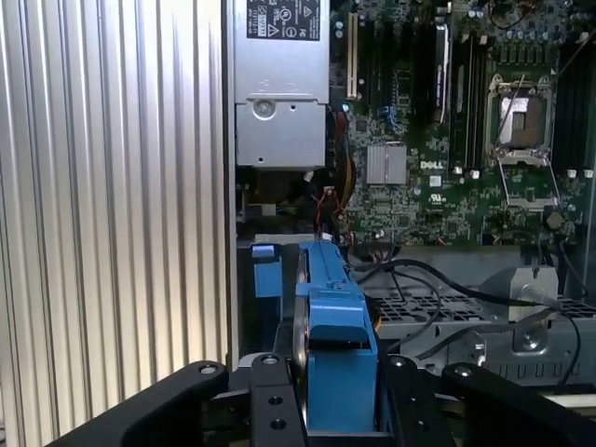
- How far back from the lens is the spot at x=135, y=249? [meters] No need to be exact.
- Close to 0.42 m.
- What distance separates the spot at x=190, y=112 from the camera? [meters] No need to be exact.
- The camera is 0.41 m from the spot at x=190, y=112.
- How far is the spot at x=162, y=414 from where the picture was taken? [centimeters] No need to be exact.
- 9 cm or so.
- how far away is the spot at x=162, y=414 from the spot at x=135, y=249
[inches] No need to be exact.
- It comes to 14 in.
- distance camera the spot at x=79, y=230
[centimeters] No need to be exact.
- Looks like 42 cm.
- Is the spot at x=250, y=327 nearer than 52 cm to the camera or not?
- yes
